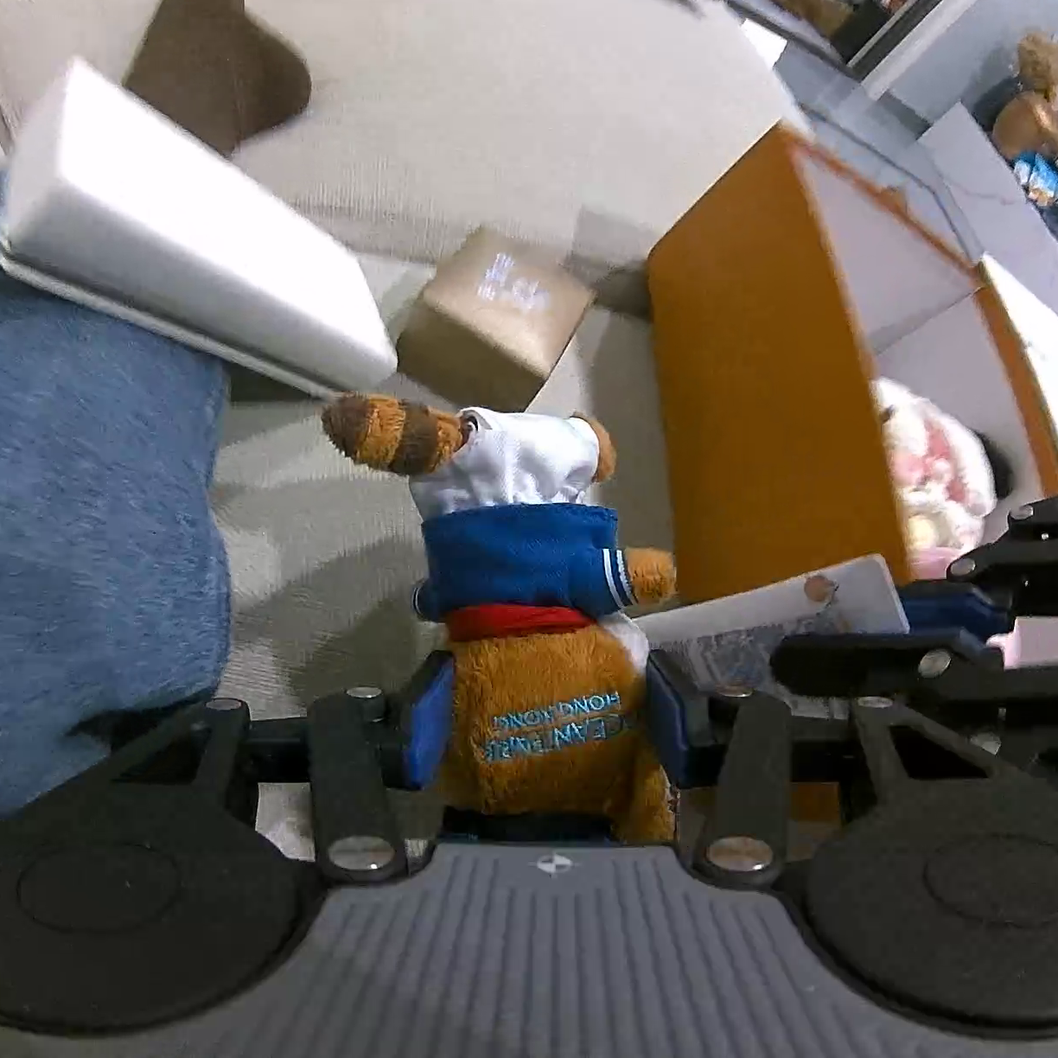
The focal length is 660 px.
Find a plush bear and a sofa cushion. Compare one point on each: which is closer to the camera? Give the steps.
Plush bear: pixel (532, 583), depth ≈ 12.8 cm
Sofa cushion: pixel (527, 88), depth ≈ 32.6 cm
Comparison: 12.8 < 32.6
Closer: plush bear
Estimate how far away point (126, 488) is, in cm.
12.9
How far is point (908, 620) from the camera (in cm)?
11.8
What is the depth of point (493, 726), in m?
0.119
